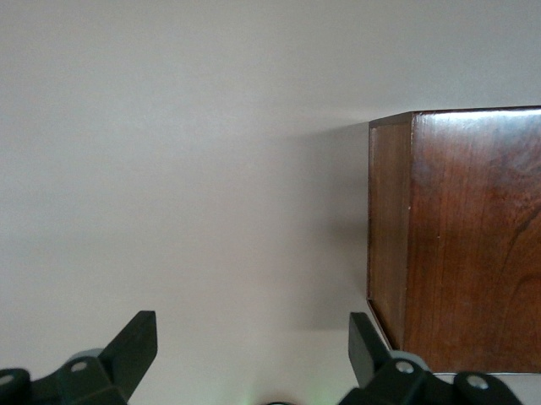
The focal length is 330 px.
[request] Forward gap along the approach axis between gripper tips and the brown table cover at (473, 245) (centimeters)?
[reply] 23.6
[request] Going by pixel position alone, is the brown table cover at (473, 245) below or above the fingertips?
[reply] above
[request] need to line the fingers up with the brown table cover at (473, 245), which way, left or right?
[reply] right
